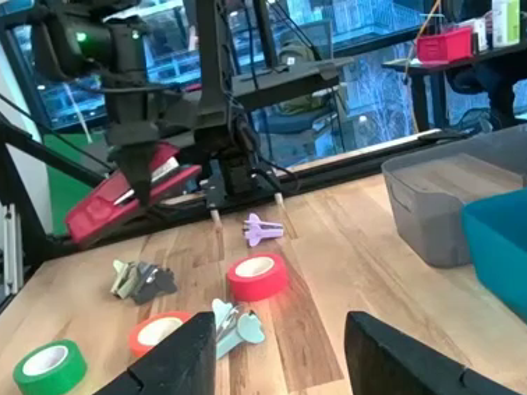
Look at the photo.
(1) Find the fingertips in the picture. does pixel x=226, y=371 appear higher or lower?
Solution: Lower.
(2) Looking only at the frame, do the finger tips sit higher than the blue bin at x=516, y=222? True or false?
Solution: False.
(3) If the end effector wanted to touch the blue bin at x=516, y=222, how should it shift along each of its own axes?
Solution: Right by 23.4 cm, then down by 6.1 cm, then forward by 29.0 cm.
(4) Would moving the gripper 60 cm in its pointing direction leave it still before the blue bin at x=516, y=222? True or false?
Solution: False.
